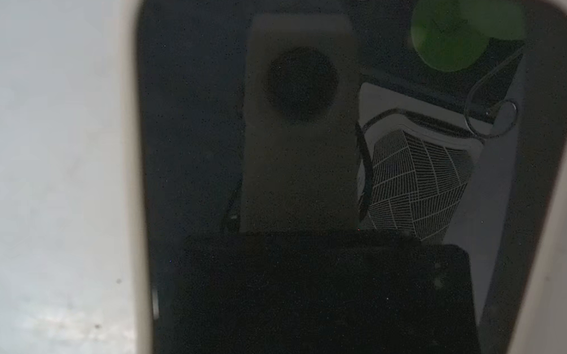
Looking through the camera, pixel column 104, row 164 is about 8 cm away.
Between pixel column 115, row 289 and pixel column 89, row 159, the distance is 3 cm.
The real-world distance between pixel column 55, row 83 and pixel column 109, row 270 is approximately 4 cm.
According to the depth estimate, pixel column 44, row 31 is 7 cm from the camera.
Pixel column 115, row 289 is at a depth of 8 cm.
